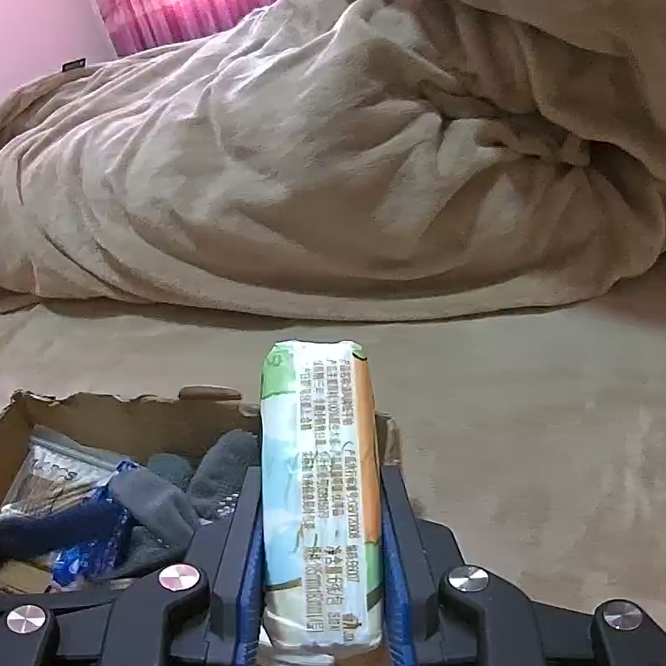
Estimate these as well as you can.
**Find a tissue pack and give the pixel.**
column 321, row 493

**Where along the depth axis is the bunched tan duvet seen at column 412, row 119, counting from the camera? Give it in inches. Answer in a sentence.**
The bunched tan duvet seen at column 412, row 119 has a depth from the camera of 12.6 inches.

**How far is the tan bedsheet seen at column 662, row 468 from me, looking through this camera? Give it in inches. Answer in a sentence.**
The image puts the tan bedsheet seen at column 662, row 468 at a depth of 8.8 inches.

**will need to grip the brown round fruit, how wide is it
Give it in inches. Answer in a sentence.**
I don't see a brown round fruit.

